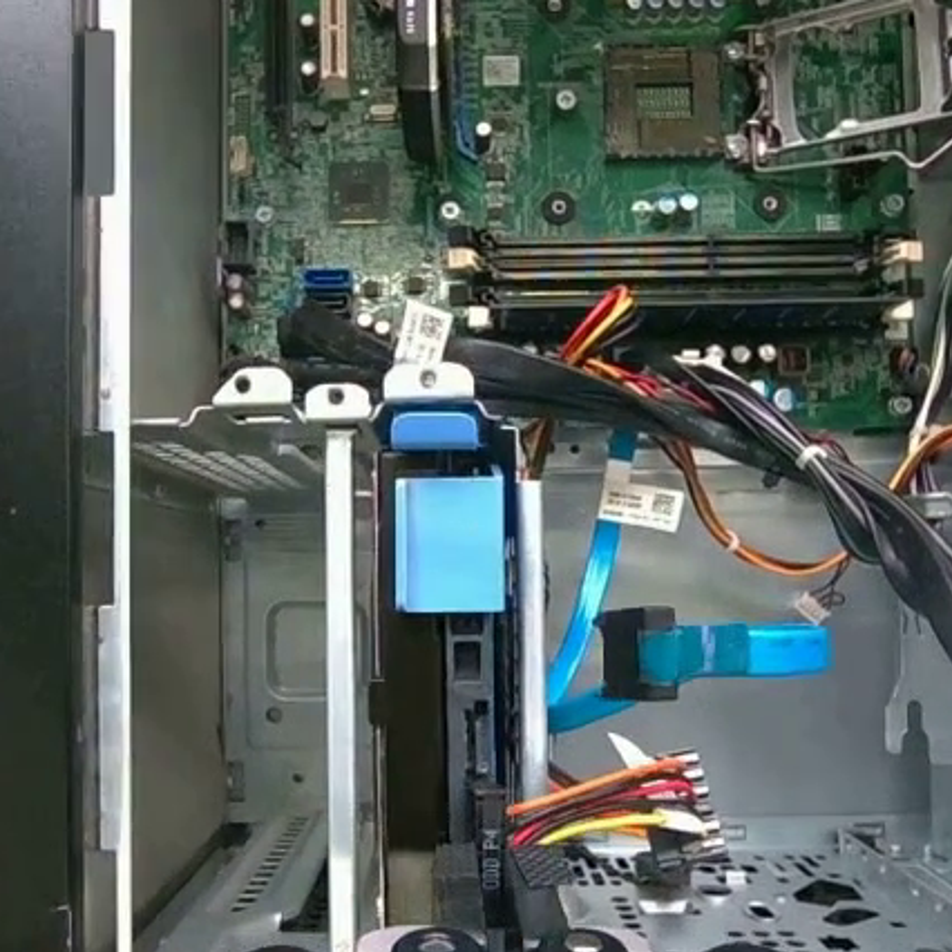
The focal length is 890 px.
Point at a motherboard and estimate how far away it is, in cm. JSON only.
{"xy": [494, 162], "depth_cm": 31.9}
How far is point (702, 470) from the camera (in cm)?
32.7
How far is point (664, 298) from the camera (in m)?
0.31
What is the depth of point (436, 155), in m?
0.29
